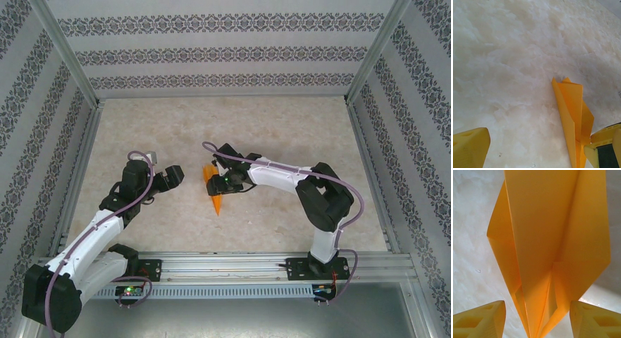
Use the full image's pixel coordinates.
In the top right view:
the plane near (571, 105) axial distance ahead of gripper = 14.1 centimeters
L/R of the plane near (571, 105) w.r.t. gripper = right
